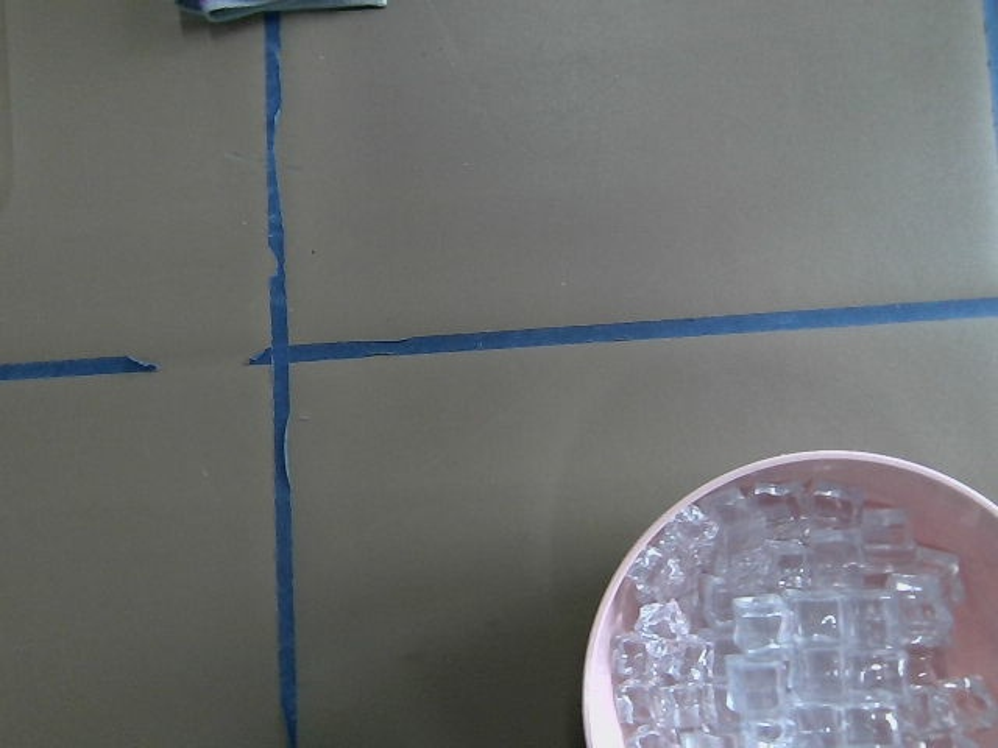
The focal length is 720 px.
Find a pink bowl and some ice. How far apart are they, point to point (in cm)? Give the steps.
Pink bowl: pixel (955, 521), depth ≈ 30.9 cm
Ice: pixel (764, 627), depth ≈ 33.2 cm
Offset across the image ≈ 9.1 cm
Depth offset = 33.2 - 30.9 = 2.3 cm
Straight-line distance = √(offset across the image² + depth offset²) = √(9.1² + 2.3²) = 9.4 cm
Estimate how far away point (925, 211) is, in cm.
38.6
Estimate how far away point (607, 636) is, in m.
0.329
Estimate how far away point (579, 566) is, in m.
0.392
